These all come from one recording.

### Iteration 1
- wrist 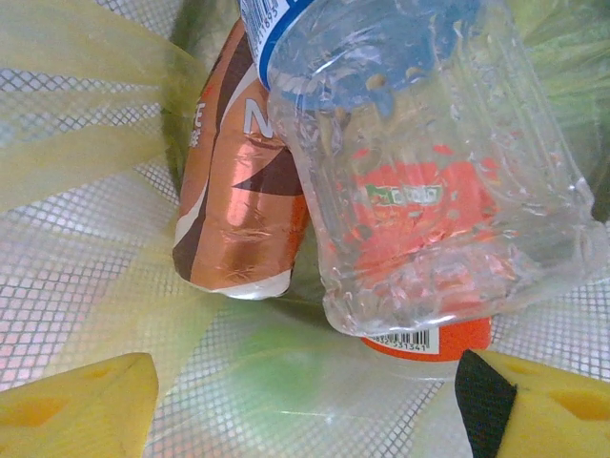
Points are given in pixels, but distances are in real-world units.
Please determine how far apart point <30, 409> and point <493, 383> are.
9.0 centimetres
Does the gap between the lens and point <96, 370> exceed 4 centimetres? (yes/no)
yes
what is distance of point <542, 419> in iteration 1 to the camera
6.1 centimetres
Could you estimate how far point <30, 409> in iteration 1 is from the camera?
6.9 centimetres

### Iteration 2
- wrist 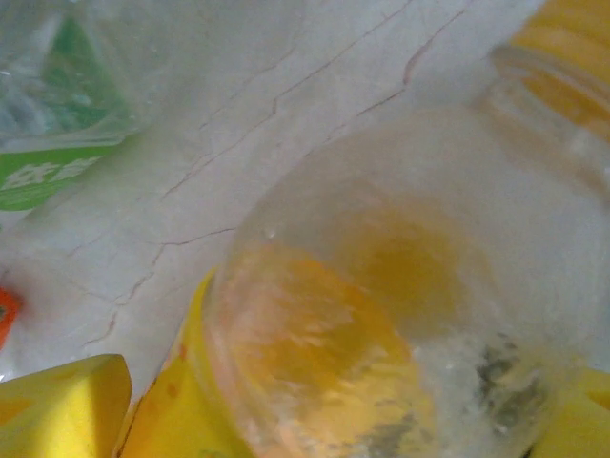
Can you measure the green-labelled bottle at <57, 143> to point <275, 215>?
5.7 centimetres
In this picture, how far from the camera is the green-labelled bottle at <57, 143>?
8.9 centimetres
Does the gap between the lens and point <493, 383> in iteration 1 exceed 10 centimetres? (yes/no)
no
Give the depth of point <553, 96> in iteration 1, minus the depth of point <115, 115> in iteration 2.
5.6 centimetres
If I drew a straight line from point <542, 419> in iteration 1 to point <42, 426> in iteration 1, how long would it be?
8.3 centimetres
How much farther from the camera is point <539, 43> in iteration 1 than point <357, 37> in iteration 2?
6.5 centimetres
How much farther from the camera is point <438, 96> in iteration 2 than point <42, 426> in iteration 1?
2.8 centimetres
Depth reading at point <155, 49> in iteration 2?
10.7 centimetres
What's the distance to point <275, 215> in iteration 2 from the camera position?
11.0 centimetres
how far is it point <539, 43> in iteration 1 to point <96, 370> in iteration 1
19.7 centimetres
